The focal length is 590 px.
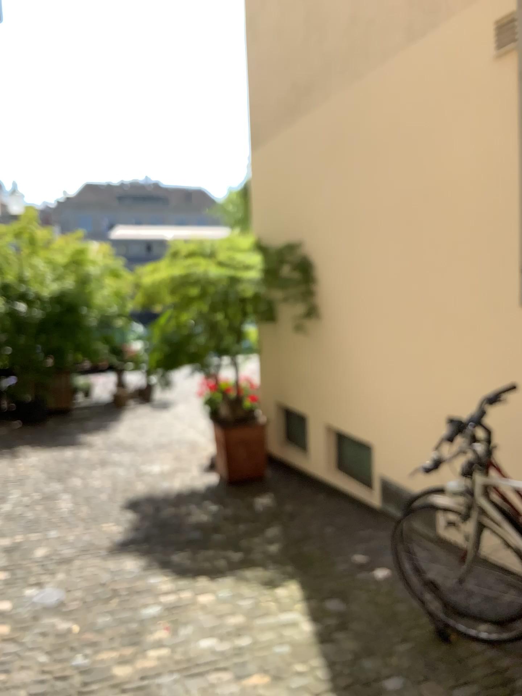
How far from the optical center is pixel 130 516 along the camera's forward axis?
4664 millimetres

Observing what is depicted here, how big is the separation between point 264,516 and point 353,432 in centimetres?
93

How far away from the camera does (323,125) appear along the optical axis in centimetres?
460

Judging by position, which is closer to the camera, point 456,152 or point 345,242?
point 456,152

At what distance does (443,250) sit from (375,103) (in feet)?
4.00

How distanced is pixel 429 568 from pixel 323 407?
193cm

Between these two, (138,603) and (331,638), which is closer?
(331,638)

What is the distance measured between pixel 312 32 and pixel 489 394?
3227mm

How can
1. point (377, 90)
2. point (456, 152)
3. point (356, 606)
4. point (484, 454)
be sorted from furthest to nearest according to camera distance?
point (377, 90) → point (456, 152) → point (356, 606) → point (484, 454)

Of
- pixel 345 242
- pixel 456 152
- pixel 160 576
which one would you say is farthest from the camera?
pixel 345 242

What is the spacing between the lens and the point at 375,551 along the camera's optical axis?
3.66 metres

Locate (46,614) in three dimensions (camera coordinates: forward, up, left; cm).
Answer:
(306, -139, 111)

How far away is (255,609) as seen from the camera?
9.86 feet

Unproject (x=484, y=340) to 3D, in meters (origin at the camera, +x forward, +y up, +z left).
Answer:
(3.10, 0.03, -1.16)

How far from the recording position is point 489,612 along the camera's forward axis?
2.44 meters

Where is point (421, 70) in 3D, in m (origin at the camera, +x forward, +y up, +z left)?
(3.44, 1.60, -0.92)

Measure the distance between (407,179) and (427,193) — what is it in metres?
0.22

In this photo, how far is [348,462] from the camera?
4.63 metres

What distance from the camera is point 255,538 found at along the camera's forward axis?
4.02 metres

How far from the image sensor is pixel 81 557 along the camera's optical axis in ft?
12.5

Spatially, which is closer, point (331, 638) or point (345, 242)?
point (331, 638)

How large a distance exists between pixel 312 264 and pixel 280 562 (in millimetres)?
2402

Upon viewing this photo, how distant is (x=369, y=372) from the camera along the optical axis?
423 centimetres
